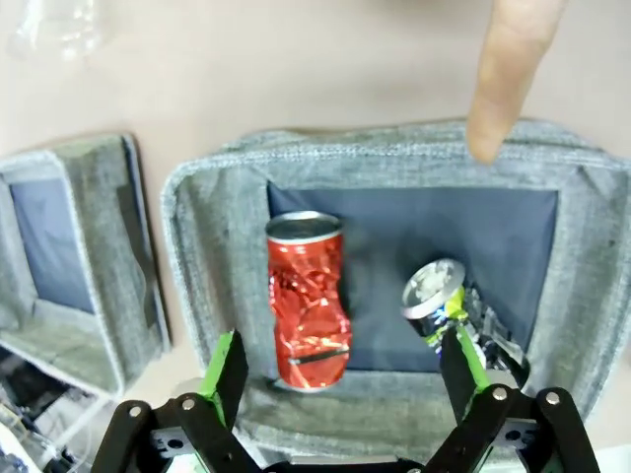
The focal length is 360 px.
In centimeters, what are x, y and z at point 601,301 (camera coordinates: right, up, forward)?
(19.0, -3.6, 18.1)

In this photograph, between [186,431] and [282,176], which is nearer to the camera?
[186,431]

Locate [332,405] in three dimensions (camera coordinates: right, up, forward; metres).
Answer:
(0.017, -0.141, 0.298)

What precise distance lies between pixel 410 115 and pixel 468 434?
0.20m

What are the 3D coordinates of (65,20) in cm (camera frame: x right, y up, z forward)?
(-25.2, 23.0, 25.1)

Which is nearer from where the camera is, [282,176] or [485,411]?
[485,411]

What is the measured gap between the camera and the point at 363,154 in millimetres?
161

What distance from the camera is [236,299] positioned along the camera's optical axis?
0.27 m

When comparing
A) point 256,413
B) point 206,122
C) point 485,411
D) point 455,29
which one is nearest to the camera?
point 485,411

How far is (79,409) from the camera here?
84.92 inches

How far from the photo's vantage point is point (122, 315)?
0.27 m

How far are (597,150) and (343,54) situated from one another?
19.2cm

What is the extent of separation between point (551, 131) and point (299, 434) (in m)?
0.29

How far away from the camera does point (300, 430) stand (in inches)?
10.57

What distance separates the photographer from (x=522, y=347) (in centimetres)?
24.9

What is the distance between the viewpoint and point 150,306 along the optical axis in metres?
0.30

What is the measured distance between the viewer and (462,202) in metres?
0.23

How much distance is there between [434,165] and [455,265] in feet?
0.22

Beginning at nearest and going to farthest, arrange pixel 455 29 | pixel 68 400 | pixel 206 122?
pixel 455 29 → pixel 206 122 → pixel 68 400

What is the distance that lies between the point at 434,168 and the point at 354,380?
0.19 meters

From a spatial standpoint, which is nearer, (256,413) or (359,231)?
(359,231)

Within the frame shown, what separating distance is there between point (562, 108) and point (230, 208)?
24.6 cm

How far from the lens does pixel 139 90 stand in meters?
0.26
